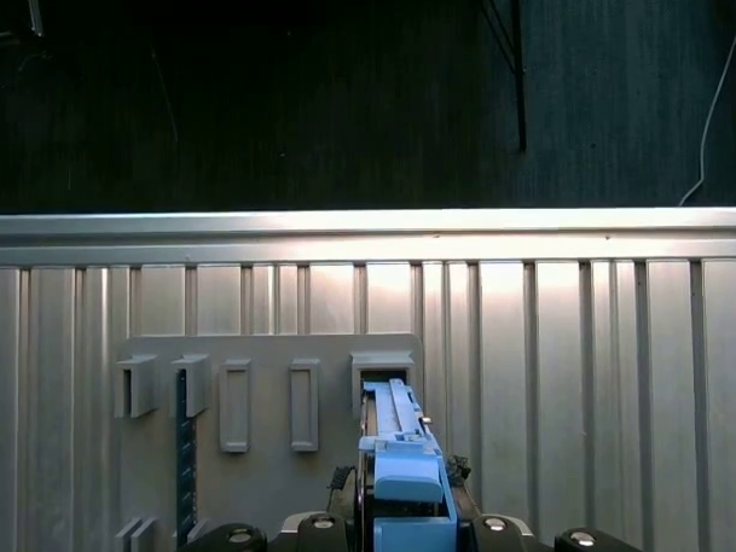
The range offset of the spot at pixel (668, 220) beyond the spot at pixel (393, 544) is 22.2 centimetres.
The spot at pixel (642, 420) sits 33.4 centimetres from the camera.
In the depth comparison of the spot at pixel (482, 297) and the spot at pixel (712, 204), the closer one is the spot at pixel (482, 297).
Seen from the camera, the spot at pixel (15, 77) lies at a depth of 117.6 centimetres.
By my estimate, the spot at pixel (410, 512) is 12.5 centimetres from the camera.
The spot at pixel (712, 204) lies at a distance from the spot at pixel (482, 297) of about 112.8 centimetres.
